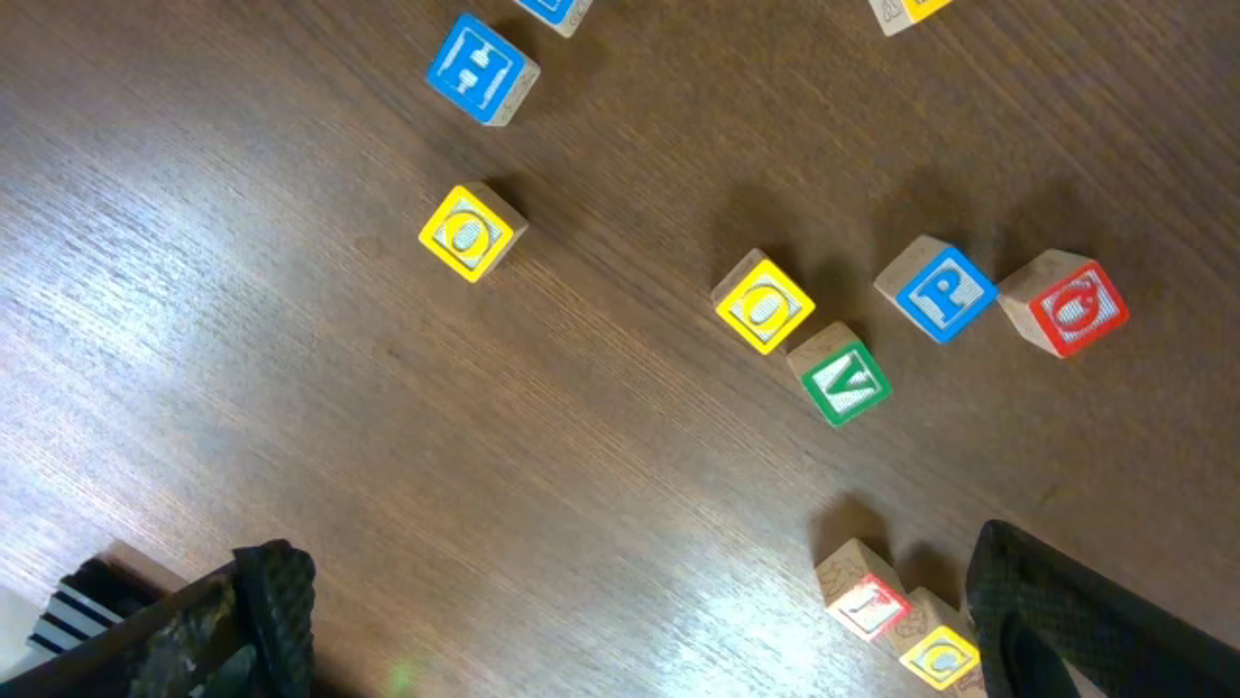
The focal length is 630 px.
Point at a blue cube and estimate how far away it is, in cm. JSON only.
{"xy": [485, 74], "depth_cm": 24.2}
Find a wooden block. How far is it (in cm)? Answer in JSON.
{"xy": [834, 365], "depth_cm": 26.6}
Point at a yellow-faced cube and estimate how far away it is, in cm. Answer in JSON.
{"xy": [932, 636], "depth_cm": 30.6}
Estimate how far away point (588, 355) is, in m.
0.307
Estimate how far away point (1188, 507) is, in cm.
30.6
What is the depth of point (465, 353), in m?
0.312
